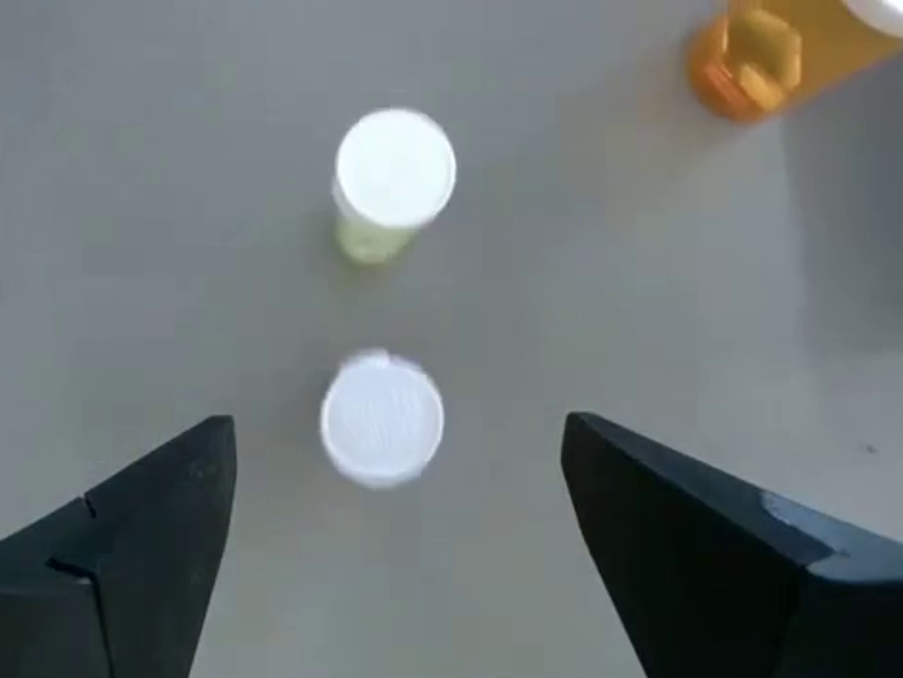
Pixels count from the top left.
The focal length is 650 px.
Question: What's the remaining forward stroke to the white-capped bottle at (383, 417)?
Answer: 1.3 cm.

